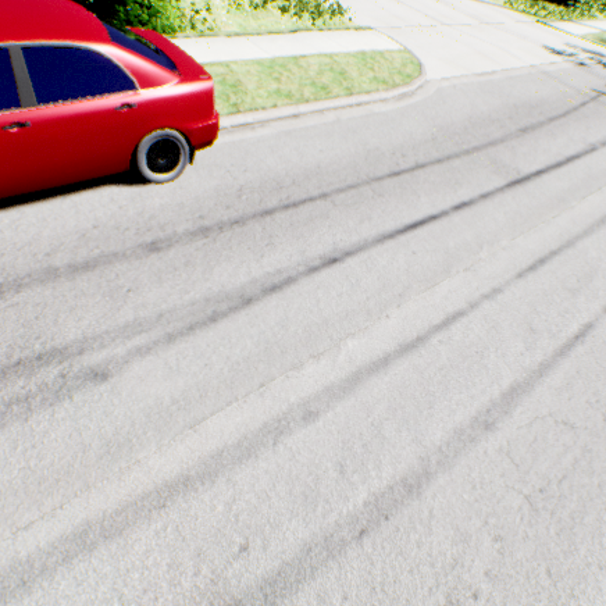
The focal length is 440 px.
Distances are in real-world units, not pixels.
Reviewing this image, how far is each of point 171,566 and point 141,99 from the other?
16.0ft

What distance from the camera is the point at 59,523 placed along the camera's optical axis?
10.3 feet

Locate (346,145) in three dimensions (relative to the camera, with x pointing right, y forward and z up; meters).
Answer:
(0.80, 7.97, 2.66)

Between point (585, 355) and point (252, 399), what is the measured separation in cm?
403

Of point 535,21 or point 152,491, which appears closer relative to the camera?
point 152,491

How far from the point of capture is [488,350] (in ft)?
16.0

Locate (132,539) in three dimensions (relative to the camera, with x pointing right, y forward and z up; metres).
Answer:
(-1.19, 3.10, -1.68)

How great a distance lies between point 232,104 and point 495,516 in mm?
7399

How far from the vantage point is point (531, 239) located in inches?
264

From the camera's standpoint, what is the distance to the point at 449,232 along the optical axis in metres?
6.50

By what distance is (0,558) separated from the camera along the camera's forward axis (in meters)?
2.96

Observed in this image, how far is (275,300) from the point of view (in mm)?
5002

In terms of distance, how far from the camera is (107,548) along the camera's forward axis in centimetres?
305

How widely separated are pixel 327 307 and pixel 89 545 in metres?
3.08

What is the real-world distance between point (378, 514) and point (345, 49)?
1094 cm

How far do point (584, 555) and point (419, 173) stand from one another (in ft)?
20.1

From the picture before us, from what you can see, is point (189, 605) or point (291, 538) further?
point (291, 538)

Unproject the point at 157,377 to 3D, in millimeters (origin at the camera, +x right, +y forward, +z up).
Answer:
(-1283, 4105, -693)

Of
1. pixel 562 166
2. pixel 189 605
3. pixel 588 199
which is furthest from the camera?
pixel 562 166

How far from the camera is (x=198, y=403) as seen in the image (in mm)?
3953

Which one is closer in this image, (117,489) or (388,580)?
(388,580)

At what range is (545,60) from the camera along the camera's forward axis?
561 inches

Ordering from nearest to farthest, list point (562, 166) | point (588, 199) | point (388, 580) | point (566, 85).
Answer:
point (388, 580) < point (588, 199) < point (562, 166) < point (566, 85)
